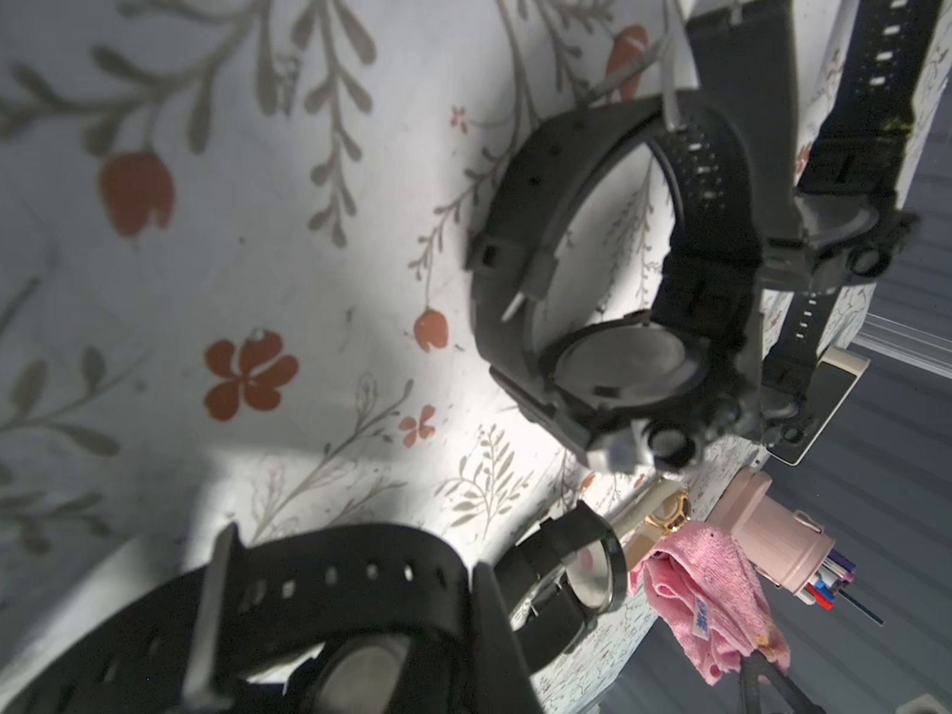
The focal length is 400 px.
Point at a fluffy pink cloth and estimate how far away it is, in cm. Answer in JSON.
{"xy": [695, 563], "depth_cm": 31.7}
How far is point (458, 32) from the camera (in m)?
0.07
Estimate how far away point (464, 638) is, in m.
0.07
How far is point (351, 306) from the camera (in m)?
0.08
